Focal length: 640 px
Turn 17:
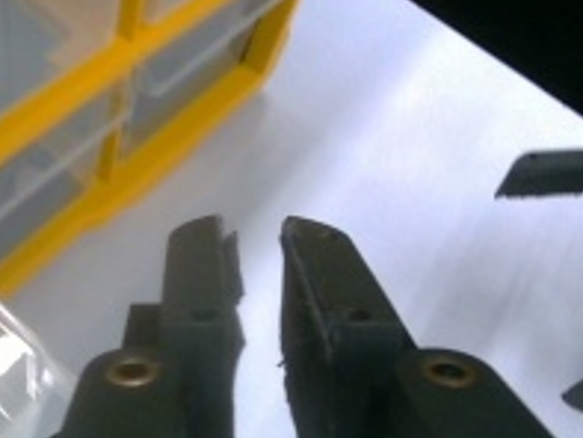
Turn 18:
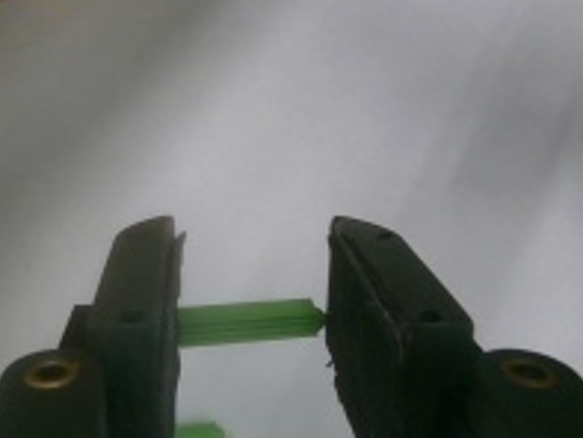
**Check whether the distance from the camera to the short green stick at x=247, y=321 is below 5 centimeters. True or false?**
false

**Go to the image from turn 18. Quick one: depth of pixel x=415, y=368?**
7.5 centimeters

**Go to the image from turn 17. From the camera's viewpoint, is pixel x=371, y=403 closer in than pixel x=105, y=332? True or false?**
true

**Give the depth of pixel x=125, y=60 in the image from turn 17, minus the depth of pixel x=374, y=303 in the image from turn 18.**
14.6 centimeters

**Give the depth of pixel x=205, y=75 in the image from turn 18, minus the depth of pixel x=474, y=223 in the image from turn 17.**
-17.7 centimeters

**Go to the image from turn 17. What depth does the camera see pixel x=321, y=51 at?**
43.6 centimeters

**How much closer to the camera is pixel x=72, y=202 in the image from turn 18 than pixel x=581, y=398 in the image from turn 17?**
6.1 centimeters

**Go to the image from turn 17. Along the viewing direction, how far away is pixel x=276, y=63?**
38.7 centimeters

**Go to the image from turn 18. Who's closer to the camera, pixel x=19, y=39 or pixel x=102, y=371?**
pixel x=102, y=371

